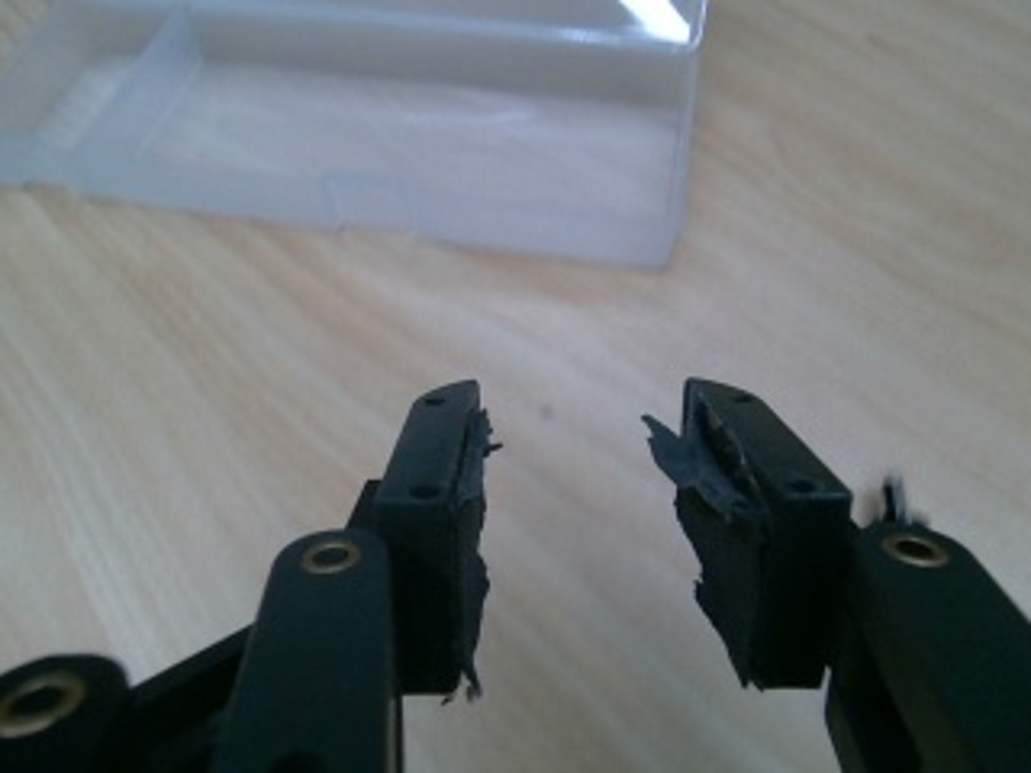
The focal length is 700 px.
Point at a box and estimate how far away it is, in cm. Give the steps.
Location: (465, 120)
Endpoints: (4, 67), (687, 135)
Apparent size = √((687 - 4)² + (135 - 67)²) = 686 px
Actual size ≈ 23.7 cm
Distance from the camera = focal length × actual size / apparent size = 700 × 23.7 / 686 = 24.2 cm
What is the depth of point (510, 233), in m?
0.197
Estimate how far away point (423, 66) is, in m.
0.239
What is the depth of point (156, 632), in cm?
14.6
